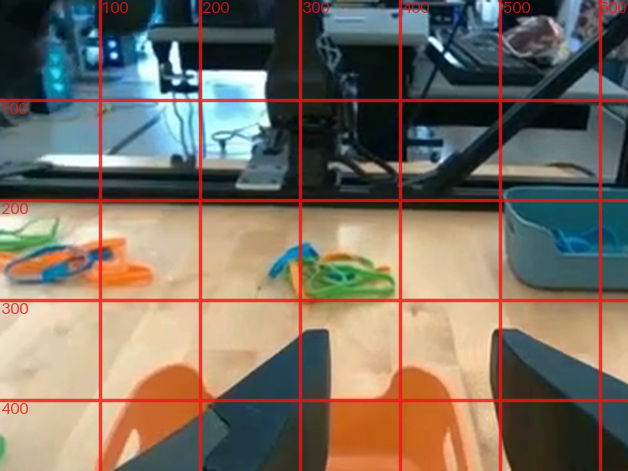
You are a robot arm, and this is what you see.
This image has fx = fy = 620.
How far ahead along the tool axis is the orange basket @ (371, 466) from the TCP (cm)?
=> About 17.2 cm
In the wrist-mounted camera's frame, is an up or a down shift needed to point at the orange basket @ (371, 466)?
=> Down
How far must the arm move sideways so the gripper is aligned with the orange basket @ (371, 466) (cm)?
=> Left by 0.3 cm
